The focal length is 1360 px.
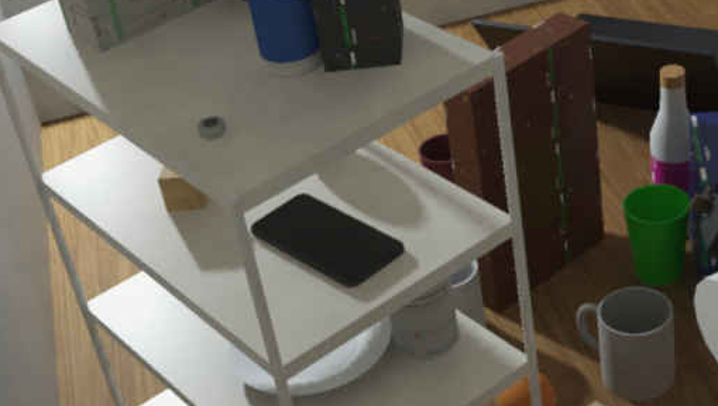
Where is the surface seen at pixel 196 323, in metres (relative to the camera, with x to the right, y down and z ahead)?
(-0.173, 0.129, 1.463)

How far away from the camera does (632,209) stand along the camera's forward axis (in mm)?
1676

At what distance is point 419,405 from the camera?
1.305 m

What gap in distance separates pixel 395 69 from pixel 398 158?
8.52 inches

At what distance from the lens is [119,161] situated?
4.671 feet

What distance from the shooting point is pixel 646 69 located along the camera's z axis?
1.866 m

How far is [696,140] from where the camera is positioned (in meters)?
1.570

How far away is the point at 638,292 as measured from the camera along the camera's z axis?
153.4cm

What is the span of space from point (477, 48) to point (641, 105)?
91.1 cm

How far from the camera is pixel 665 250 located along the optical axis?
163.8 cm

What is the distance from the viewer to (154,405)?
162.8cm

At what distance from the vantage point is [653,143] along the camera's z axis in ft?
5.545

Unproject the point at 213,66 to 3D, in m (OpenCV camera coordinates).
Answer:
(-0.126, -0.119, 1.194)

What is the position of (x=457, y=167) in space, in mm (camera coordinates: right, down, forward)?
(116, -42, 1593)
